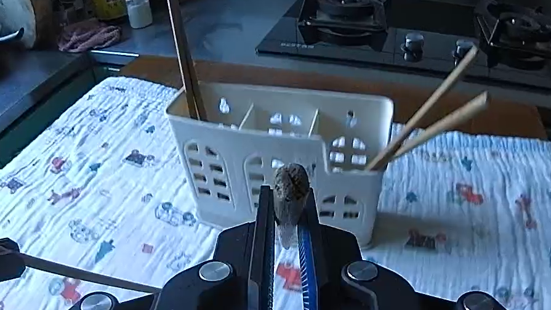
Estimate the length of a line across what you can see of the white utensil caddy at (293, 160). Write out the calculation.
Physical size: about 18.4 cm
Opposite edges: (177, 145), (383, 172)
Apparent size = sqrt((383 - 177)^2 + (172 - 145)^2) = 208 px
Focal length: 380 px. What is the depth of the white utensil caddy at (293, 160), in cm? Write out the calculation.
Depth = focal length * physical size / apparent size = 380 * 18.4 / 208 = 33.6 cm
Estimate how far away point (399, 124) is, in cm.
52.1
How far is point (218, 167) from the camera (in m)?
0.34
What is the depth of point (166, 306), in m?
0.07
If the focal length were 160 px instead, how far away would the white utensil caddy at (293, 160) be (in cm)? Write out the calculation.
Depth = focal length * physical size / apparent size = 160 * 18.4 / 208 = 14.2 cm
